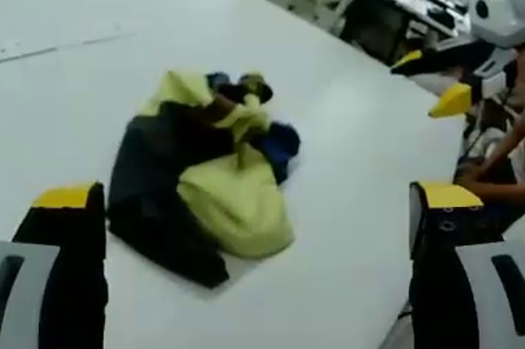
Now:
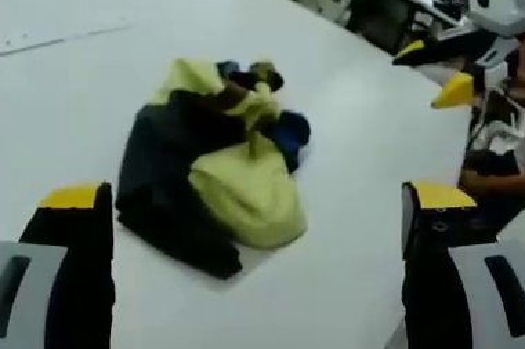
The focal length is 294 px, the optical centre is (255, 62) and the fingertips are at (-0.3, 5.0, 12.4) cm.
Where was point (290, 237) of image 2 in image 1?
[277, 248]
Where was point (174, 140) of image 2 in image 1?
[164, 152]
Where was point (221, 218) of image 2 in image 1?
[208, 229]
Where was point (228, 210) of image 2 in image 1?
[215, 221]
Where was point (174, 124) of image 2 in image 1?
[164, 136]
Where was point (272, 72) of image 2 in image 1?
[262, 84]
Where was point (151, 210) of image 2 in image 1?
[140, 221]
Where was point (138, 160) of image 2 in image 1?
[128, 171]
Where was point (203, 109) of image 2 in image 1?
[192, 121]
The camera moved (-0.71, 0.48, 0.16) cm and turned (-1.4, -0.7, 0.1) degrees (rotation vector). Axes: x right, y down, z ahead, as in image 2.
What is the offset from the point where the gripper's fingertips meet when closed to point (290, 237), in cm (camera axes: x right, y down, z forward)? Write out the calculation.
Same point in image 1: (277, 248)
Lens distortion: too large to triangulate
Depth by eye ≈ 22.4 cm
Right of the camera ≈ 3.1 cm
Down from the camera ≈ 15.5 cm
From the fingertips = (right, down, depth) - fingertips = (3.1, 15.5, 22.4) - (-0.3, 5.0, 12.4) = (3.4, 10.5, 10.0) cm
If I closed now, would that point be between the fingertips? no
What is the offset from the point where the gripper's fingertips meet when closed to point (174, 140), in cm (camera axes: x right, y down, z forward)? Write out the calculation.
Same point in image 1: (164, 152)
Lens distortion: small
Without the rotation = (164, 152) rotated by (1.4, 0.7, -0.1) degrees = (169, 144)
Parallax in x = 169 - 174 = -5 px, too small to triangulate
Depth by eye ≈ 25.5 cm
Right of the camera ≈ -7.4 cm
Down from the camera ≈ 7.1 cm
From the fingertips = (right, down, depth) - fingertips = (-7.4, 7.1, 25.5) - (-0.3, 5.0, 12.4) = (-7.1, 2.1, 13.1) cm
If I closed now, would that point be between the fingertips? no
